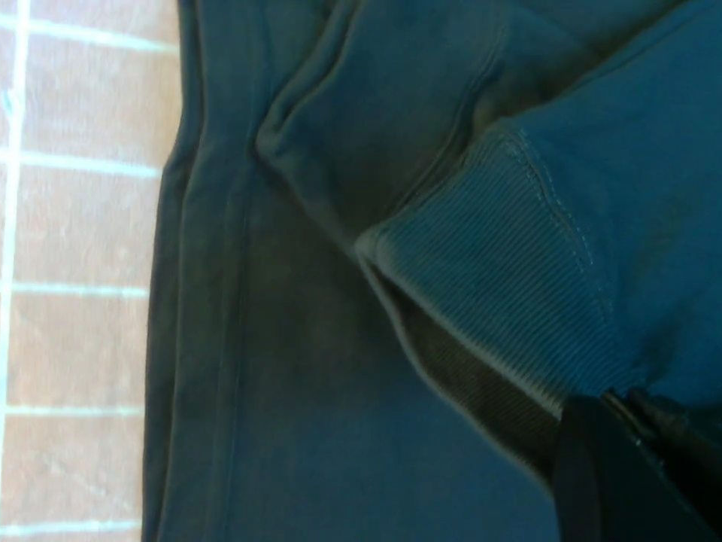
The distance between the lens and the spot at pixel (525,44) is 9 in.
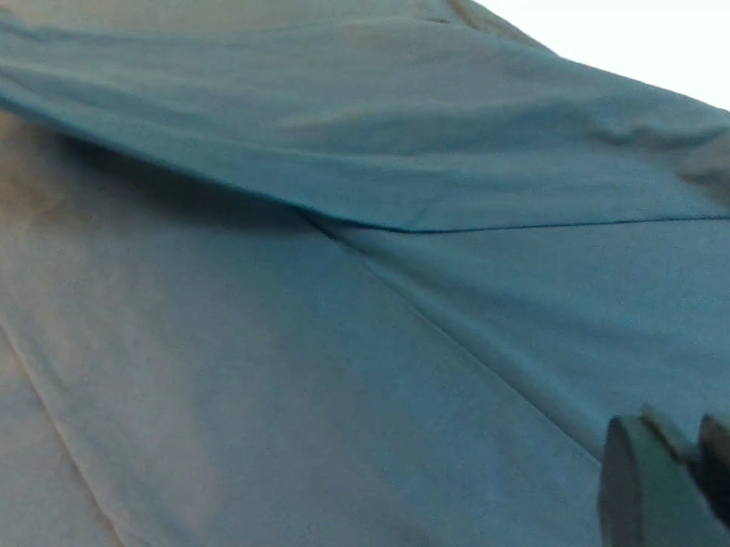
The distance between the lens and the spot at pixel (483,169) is 17 in.
